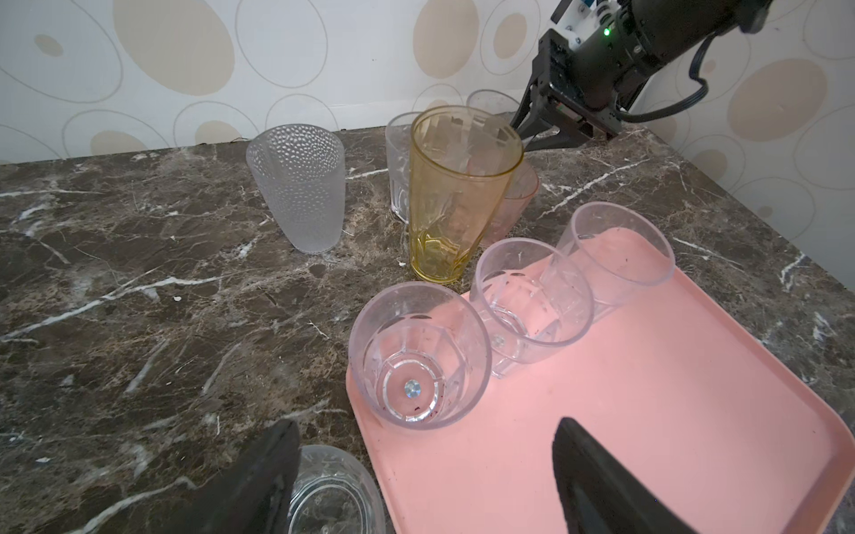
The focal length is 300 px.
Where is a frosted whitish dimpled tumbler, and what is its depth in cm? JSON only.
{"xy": [295, 156], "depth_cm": 27.5}
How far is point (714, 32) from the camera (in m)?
0.207
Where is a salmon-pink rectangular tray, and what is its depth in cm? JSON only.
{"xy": [717, 427], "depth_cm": 26.0}
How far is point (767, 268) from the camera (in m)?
0.386
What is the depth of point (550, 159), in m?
0.466
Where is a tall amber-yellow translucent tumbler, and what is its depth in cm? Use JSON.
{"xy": [455, 188], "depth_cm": 20.0}
